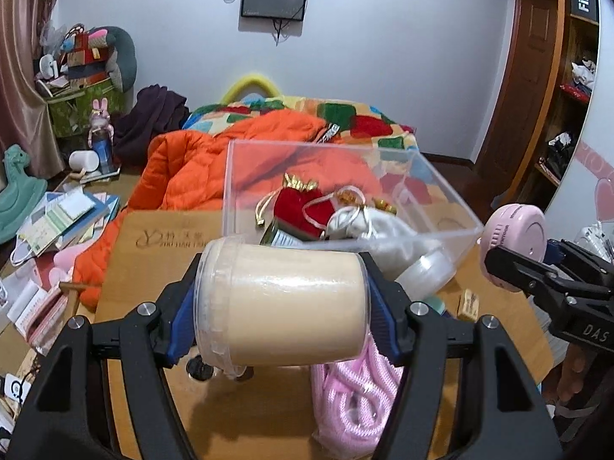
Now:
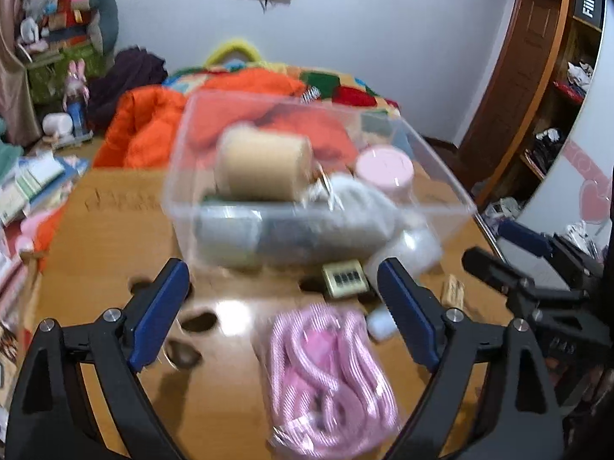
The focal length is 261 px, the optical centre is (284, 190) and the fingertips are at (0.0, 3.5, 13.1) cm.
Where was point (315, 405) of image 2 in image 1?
[351, 403]
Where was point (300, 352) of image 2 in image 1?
[337, 360]
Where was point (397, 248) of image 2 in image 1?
[415, 270]
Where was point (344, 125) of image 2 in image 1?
[365, 158]
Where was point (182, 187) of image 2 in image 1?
[229, 226]
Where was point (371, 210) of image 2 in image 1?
[393, 239]
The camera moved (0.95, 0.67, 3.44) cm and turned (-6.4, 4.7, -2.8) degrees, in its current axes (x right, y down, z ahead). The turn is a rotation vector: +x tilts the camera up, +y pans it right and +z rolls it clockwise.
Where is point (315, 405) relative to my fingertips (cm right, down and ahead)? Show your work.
In image 1: (351, 403)
Lens distortion: too large to triangulate
Depth by eye ≈ 11.6 cm
Right of the camera ≈ 1.9 cm
Down from the camera ≈ 12.9 cm
From the fingertips = (right, down, depth) - fingertips = (1.9, 12.9, 11.6) - (0.0, 3.5, 13.1) = (1.9, 9.4, -1.5) cm
Between the fingers? no
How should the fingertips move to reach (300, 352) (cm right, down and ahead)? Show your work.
In image 1: (337, 360)
Lens distortion: too large to triangulate
Depth by eye ≈ 13.5 cm
Right of the camera ≈ 1.0 cm
Down from the camera ≈ 9.7 cm
From the fingertips = (right, down, depth) - fingertips = (1.0, 9.7, 13.5) - (0.0, 3.5, 13.1) = (1.0, 6.2, 0.4) cm
Between the fingers? no
